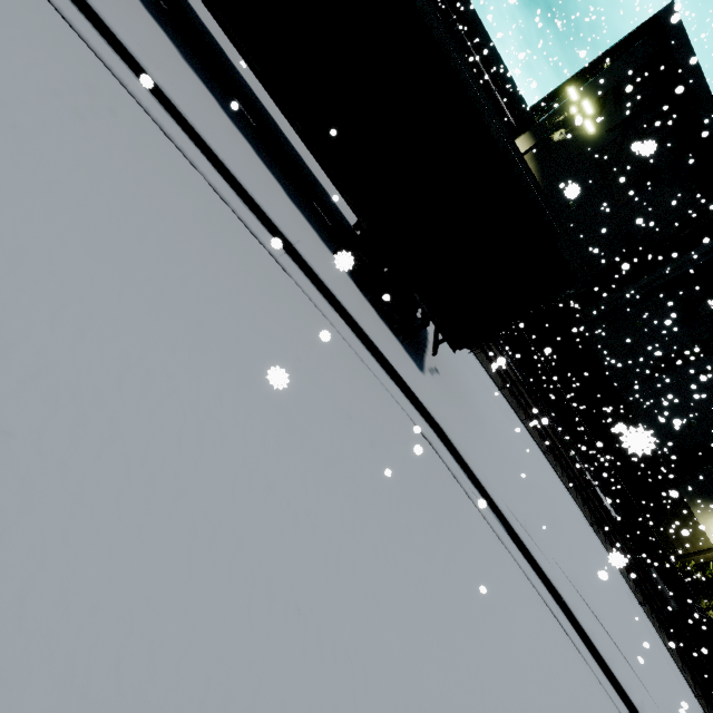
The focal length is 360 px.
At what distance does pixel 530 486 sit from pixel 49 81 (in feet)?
42.1

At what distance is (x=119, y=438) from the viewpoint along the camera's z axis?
8.56ft

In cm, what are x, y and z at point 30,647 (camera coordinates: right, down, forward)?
(-164, 146, 179)

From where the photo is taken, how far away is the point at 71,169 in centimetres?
350

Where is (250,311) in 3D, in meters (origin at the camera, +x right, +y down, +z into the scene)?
(-1.38, -0.58, 4.62)

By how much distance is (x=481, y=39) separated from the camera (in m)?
27.3

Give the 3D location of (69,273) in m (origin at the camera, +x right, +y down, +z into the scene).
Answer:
(-2.37, -0.69, 2.95)

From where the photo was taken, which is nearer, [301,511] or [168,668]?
[168,668]

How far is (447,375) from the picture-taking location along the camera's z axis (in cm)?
958

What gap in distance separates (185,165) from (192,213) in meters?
1.04

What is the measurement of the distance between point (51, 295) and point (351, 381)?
3894 mm

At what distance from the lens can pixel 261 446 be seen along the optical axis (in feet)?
11.8

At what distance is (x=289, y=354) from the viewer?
4789 mm

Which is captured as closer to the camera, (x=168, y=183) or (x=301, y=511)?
(x=301, y=511)

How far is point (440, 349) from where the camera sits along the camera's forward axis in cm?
1049

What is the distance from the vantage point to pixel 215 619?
2500mm

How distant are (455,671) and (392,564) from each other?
140cm

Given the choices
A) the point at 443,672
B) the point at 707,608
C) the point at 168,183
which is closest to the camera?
the point at 443,672

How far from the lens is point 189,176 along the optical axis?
201 inches

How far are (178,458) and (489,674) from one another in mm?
4968

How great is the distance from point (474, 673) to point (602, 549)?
15301 millimetres

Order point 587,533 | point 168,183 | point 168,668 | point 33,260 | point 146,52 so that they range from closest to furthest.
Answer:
point 168,668 < point 33,260 < point 168,183 < point 146,52 < point 587,533

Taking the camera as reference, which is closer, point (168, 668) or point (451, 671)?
point (168, 668)
